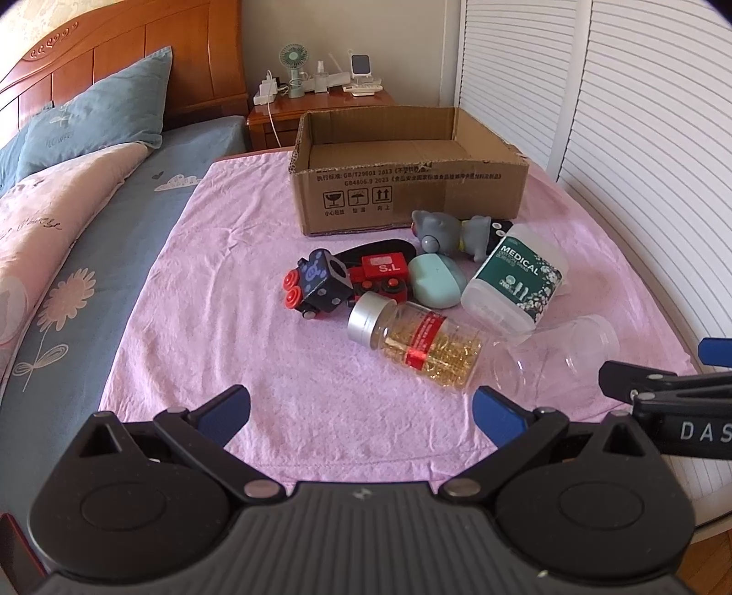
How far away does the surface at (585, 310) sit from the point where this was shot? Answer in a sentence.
The estimated depth of the surface at (585, 310) from the camera is 275 millimetres.
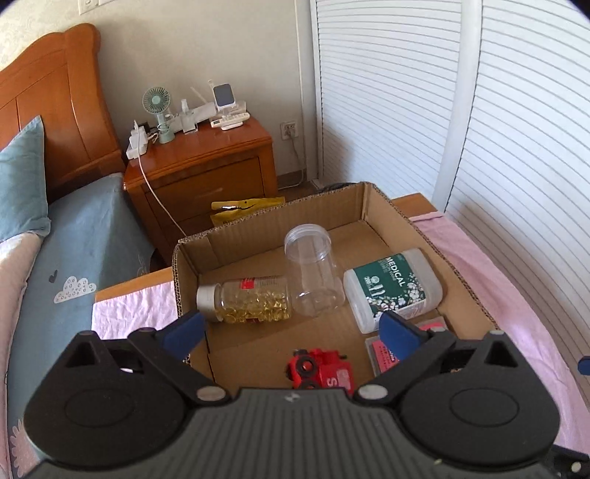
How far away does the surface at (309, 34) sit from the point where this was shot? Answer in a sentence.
The estimated depth of the surface at (309, 34) from the camera is 891 millimetres.
